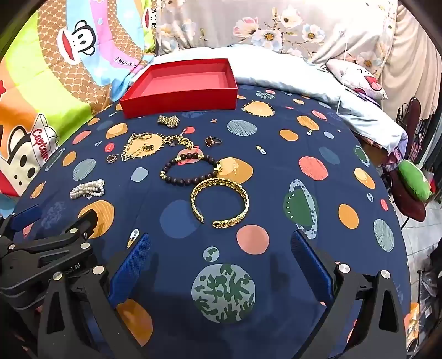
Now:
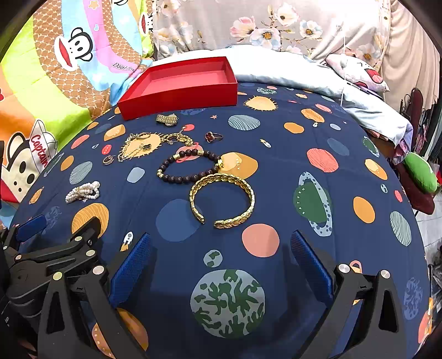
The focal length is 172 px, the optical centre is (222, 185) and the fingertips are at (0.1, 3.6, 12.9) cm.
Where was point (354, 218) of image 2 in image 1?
[338, 224]
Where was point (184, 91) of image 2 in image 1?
[185, 94]
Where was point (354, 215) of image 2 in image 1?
[339, 221]
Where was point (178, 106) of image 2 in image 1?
[179, 108]
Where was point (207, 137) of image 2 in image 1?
[207, 142]
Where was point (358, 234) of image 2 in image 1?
[342, 239]
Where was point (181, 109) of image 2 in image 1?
[183, 111]
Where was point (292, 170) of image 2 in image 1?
[284, 177]
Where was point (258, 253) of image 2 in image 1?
[250, 250]
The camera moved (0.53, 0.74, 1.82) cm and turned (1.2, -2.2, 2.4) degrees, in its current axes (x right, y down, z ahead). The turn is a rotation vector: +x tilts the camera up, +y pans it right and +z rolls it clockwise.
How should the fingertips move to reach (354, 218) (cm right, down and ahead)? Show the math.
Match in image 1: (338, 224)
Lens distortion: too large to triangulate
Depth ~ 13.3 cm
Right of the camera ~ 13.4 cm
Down from the camera ~ 3.3 cm
From the fingertips = (right, down, depth) - fingertips = (13.4, 3.3, 13.3) - (0.1, 3.6, 12.9) = (13.3, -0.3, 0.4) cm
Is that point where the fingertips would close? no
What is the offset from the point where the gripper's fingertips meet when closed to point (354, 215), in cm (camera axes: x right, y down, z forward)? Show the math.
Match in image 1: (339, 221)
Lens distortion: too large to triangulate
Depth ~ 13.5 cm
Right of the camera ~ 13.6 cm
Down from the camera ~ 3.1 cm
From the fingertips = (right, down, depth) - fingertips = (13.6, 3.1, 13.5) - (0.1, 3.6, 12.9) = (13.5, -0.5, 0.6) cm
Is that point where the fingertips would close? no
